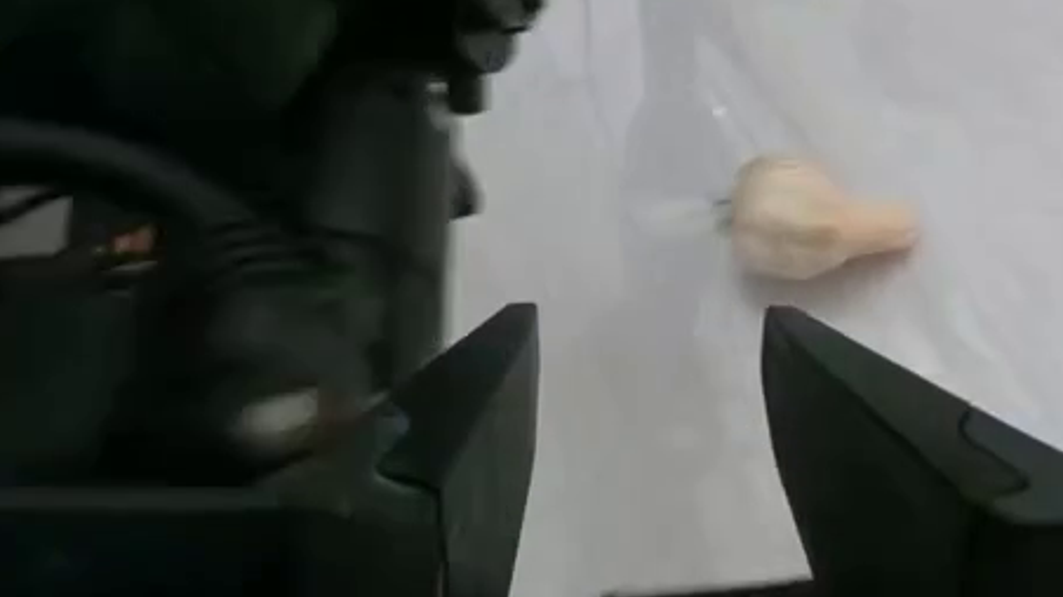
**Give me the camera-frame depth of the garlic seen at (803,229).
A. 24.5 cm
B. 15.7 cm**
A

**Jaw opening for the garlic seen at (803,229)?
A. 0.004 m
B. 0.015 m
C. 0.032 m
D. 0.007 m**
C

